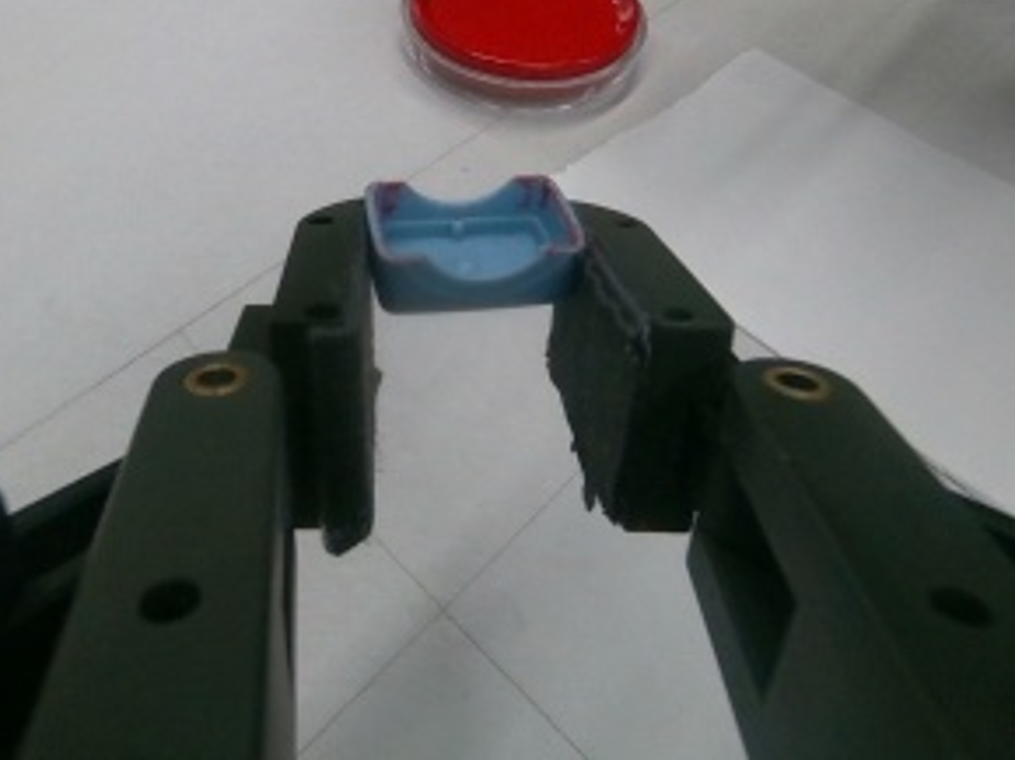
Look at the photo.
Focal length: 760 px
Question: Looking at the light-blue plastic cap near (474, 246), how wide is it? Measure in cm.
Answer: 1.3 cm

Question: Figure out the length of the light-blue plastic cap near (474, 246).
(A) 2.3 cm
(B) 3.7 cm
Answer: (A) 2.3 cm

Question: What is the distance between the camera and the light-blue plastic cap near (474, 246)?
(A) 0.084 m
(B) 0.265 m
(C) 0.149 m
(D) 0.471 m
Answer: (A) 0.084 m

